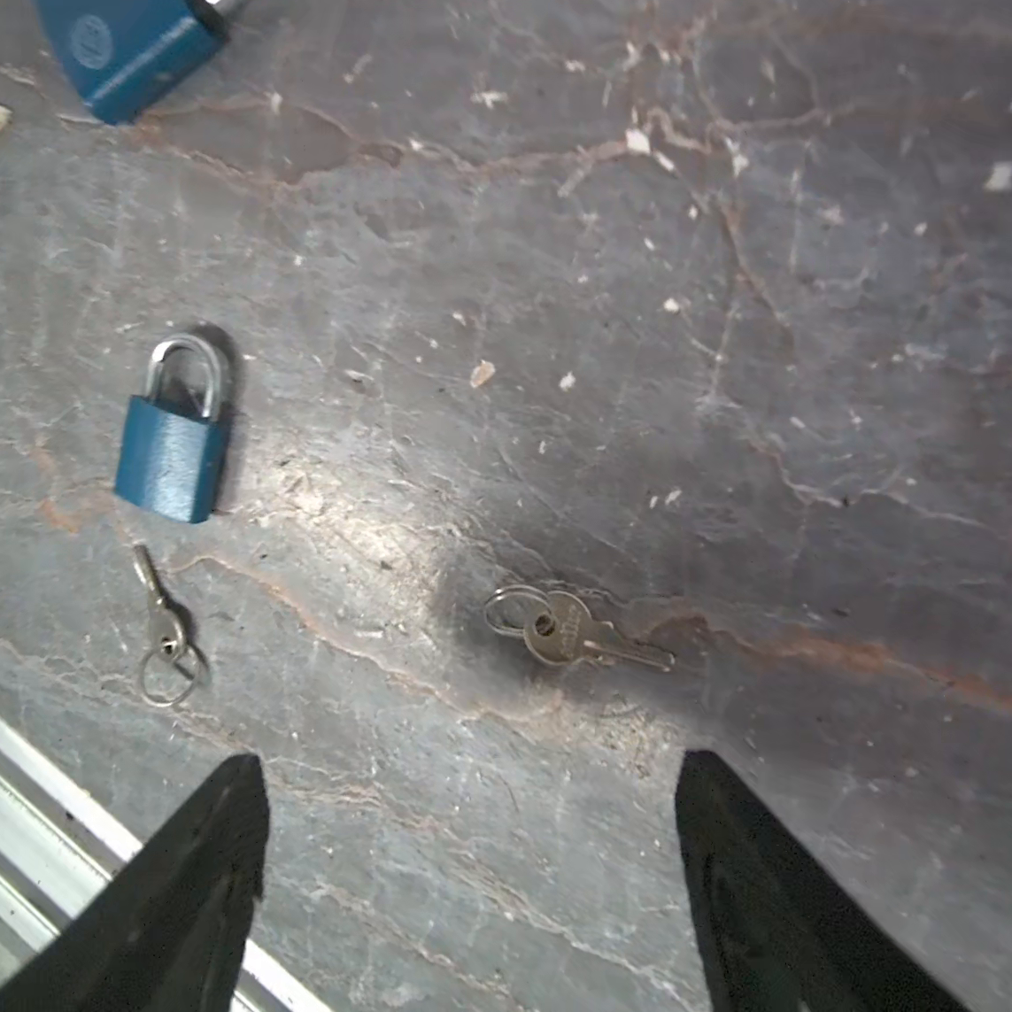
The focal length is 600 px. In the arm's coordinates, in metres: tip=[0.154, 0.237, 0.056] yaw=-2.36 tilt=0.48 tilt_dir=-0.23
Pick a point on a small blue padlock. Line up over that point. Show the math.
Small blue padlock: at (176, 437)
Going straight down, the gripper lands at: (518, 677)
Error right in the image ~ -0.083 m
Error up in the image ~ 0.051 m
Image right, in the arm's axes = (cos(yaw), sin(yaw)) = (cos(-2.36), sin(-2.36)) = (-0.710, -0.704)
Image up, in the arm's axes = (-sin(yaw), cos(yaw)) = (0.704, -0.710)
Move = error right * image right + error up * image up = -0.083 * (-0.710, -0.704) + 0.051 * (0.704, -0.710) = (0.095, 0.022) m
Goal = tip + move = (0.154, 0.237) + (0.095, 0.022) = (0.249, 0.259) m
Distance to move = sqrt(0.095**2 + 0.022**2) = 0.098 m
Lined up before moving (within 0.02 m)? 0.098 >= 0.02, so no
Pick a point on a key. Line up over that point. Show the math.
Key: at (577, 634)
Going straight down, the gripper lands at: (518, 677)
Error right in the image ~ 0.013 m
Error up in the image ~ 0.011 m
Image right, in the arm's axes = (cos(yaw), sin(yaw)) = (cos(-2.36), sin(-2.36)) = (-0.710, -0.704)
Image up, in the arm's axes = (-sin(yaw), cos(yaw)) = (0.704, -0.710)
Move = error right * image right + error up * image up = 0.013 * (-0.710, -0.704) + 0.011 * (0.704, -0.710) = (-0.001, -0.017) m
Goal = tip + move = (0.154, 0.237) + (-0.001, -0.017) = (0.153, 0.220) m
Distance to move = sqrt((-0.001)**2 + (-0.017)**2) = 0.017 m
Lined up before moving (within 0.02 m)? 0.017 < 0.02, so yes
